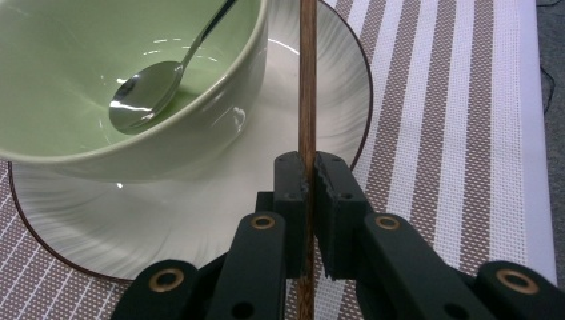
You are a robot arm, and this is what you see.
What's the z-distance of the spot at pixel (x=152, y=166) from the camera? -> ~10.0 centimeters.
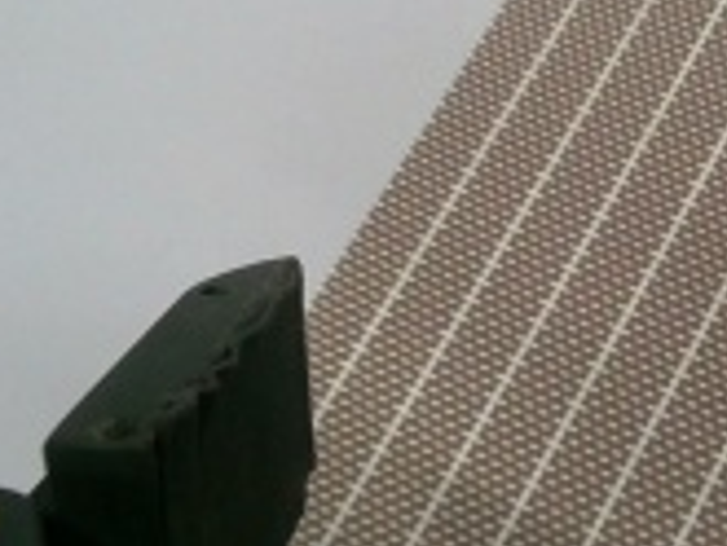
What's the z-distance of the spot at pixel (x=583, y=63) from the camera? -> ~17.7 centimeters.
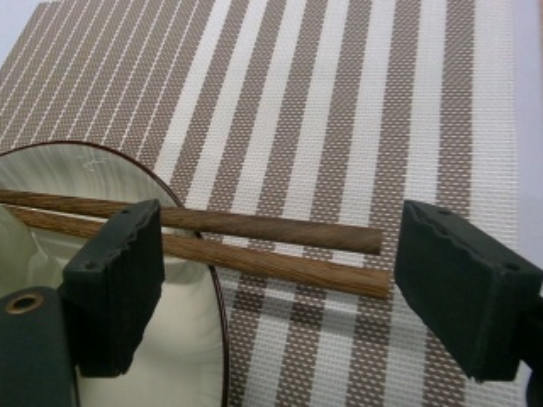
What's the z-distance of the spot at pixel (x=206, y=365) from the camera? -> ~11.7 centimeters.
